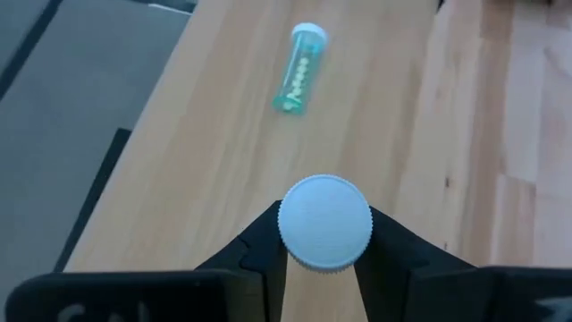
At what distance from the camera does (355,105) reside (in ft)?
0.704

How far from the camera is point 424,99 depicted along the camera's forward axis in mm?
376

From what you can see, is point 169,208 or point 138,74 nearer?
point 169,208

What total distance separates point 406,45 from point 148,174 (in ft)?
0.717

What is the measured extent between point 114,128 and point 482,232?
4.512ft

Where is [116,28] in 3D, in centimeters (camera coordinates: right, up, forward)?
(-84.8, 66.7, 141.0)

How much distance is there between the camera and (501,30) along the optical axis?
0.404 meters

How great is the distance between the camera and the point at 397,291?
0.064 meters

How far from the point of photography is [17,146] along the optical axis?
1244mm

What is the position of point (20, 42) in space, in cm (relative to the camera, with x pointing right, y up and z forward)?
(-130.6, 58.9, 139.4)

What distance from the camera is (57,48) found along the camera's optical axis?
138.1 centimetres

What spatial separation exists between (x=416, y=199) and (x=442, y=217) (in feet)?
0.115

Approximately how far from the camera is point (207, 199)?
196 mm

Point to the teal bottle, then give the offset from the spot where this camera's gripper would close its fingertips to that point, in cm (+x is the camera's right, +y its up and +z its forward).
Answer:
(299,80), offset (-0.2, 8.0, 10.5)

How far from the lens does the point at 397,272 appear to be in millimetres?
63

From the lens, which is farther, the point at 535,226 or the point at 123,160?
the point at 535,226

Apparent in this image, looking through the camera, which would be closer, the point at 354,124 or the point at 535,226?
the point at 354,124

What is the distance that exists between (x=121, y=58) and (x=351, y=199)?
1.597 meters
